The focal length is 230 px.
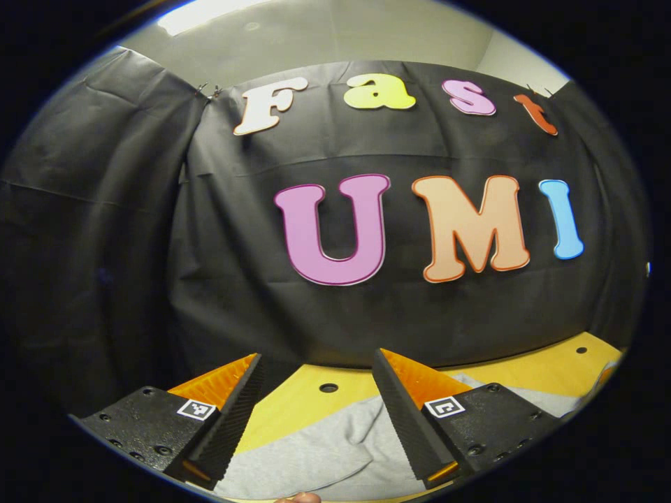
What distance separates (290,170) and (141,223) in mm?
469

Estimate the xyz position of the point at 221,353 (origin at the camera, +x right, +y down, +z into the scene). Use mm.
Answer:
(-361, 373, 581)

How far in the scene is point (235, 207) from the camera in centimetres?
60.3

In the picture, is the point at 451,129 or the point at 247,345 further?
the point at 247,345

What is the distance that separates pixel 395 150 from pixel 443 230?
0.269 metres

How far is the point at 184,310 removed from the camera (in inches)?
22.52

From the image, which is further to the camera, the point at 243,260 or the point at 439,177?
the point at 243,260

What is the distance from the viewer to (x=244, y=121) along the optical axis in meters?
0.626

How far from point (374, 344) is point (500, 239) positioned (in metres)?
0.469

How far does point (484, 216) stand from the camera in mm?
483

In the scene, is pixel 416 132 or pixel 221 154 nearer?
pixel 416 132

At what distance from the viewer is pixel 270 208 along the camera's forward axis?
59.5 centimetres

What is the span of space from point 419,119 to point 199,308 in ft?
3.081

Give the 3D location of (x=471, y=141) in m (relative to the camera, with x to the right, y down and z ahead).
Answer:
(0.402, -0.361, 0.487)

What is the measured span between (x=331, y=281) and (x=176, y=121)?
0.843 meters

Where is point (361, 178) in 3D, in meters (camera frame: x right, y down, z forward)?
(0.065, -0.203, 0.520)

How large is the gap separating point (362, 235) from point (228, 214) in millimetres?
395

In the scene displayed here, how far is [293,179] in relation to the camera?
57.9 centimetres

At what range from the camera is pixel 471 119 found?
0.483 metres

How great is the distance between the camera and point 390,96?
533 mm

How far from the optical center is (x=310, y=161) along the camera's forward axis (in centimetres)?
57.1
